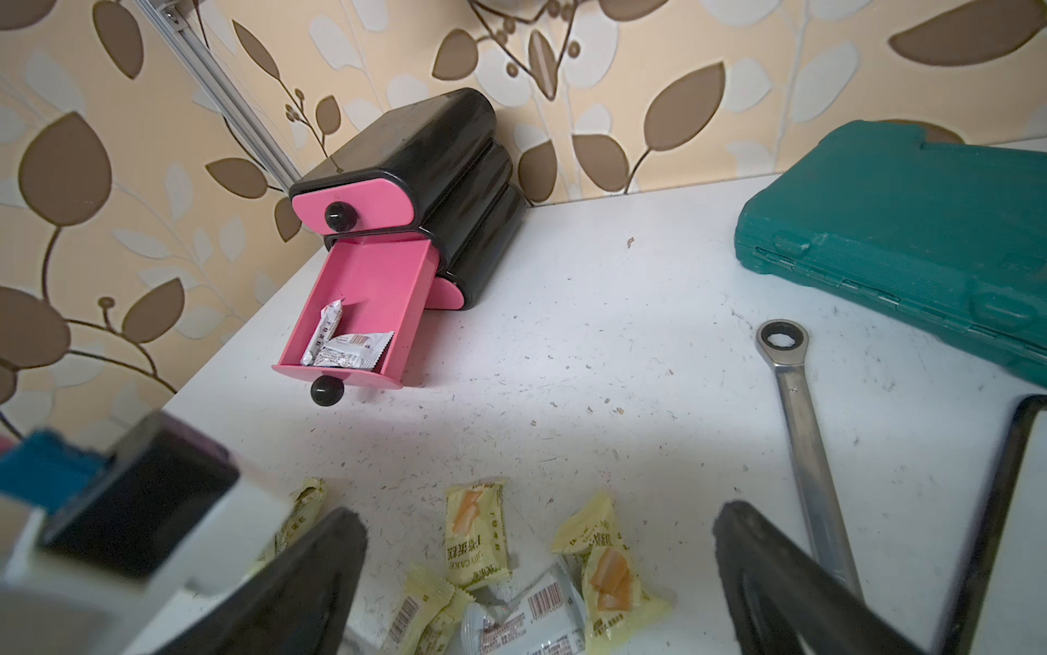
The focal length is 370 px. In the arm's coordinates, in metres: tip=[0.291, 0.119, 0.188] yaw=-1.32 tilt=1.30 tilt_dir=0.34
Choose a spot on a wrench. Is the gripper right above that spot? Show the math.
Wrench: pixel (826, 530)
Where the gripper would land: (635, 651)
Offset right in the image ≈ 0.123 m
Offset up in the image ≈ 0.047 m
Image right, in the arm's axes = (cos(yaw), sin(yaw)) = (cos(-1.32), sin(-1.32)) = (0.248, -0.969)
Image up, in the arm's axes = (-sin(yaw), cos(yaw)) = (0.969, 0.248)
Move = offset right × image right + offset up × image up = 0.123 × (0.248, -0.969) + 0.047 × (0.969, 0.248) = (0.076, -0.108) m
Goal = tip + move = (0.291, 0.119) + (0.076, -0.108) = (0.367, 0.011) m
Distance to move = √(0.076² + (-0.108)²) = 0.132 m
Lined up (within 0.02 m)? 0.132 ≥ 0.02, so no
